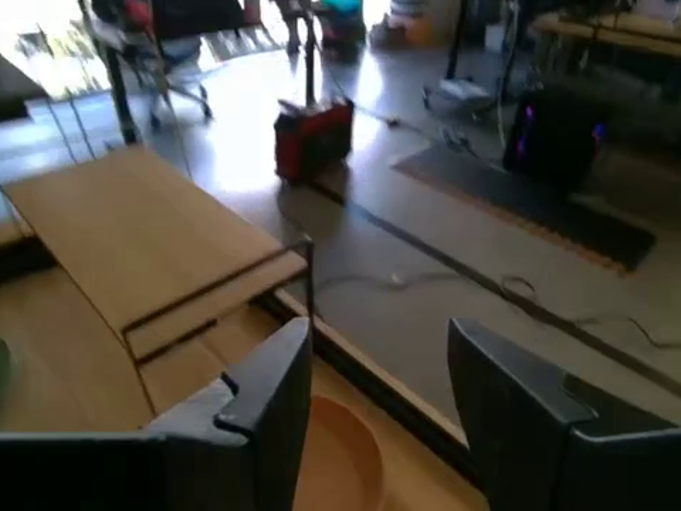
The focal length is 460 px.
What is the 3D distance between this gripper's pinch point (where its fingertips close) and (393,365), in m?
1.643

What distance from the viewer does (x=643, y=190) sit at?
2.875m

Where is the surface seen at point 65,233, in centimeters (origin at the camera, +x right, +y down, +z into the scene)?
(-31.3, -2.5, 52.1)

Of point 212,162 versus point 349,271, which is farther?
point 212,162

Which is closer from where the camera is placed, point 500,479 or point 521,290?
point 500,479

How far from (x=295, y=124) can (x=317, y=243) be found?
29.44 inches

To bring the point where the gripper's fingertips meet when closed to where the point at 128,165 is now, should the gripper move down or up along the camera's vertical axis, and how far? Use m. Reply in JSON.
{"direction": "up", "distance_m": 0.148}

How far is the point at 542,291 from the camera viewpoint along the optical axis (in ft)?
6.771

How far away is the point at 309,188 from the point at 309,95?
604 millimetres

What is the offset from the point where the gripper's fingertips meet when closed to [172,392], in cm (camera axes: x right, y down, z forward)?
(-20.6, 14.1, 42.5)

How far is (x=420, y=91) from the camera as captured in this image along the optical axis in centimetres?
412.3

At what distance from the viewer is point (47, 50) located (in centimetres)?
258.6

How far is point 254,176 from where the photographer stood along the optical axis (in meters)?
2.806

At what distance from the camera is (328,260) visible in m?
2.197

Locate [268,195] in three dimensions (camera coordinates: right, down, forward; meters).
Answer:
(-0.412, -0.348, 2.655)

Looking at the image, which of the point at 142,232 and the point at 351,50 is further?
the point at 351,50

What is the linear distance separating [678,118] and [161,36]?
2697 millimetres

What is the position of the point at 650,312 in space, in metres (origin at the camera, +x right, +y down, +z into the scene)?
(1.344, 0.249, 1.978)

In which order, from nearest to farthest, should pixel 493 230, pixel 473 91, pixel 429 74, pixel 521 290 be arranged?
pixel 521 290
pixel 493 230
pixel 473 91
pixel 429 74

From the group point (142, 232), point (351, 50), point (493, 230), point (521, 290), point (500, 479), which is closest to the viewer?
point (500, 479)

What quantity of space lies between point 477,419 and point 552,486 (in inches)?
0.96

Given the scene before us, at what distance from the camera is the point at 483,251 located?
7.500ft

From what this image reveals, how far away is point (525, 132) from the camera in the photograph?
2876 millimetres

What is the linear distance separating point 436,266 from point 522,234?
57.9 centimetres

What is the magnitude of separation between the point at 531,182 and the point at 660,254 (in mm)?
833

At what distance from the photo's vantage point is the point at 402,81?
4.314 m

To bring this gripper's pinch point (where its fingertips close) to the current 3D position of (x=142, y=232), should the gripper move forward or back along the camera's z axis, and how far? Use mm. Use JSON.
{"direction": "forward", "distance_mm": 420}
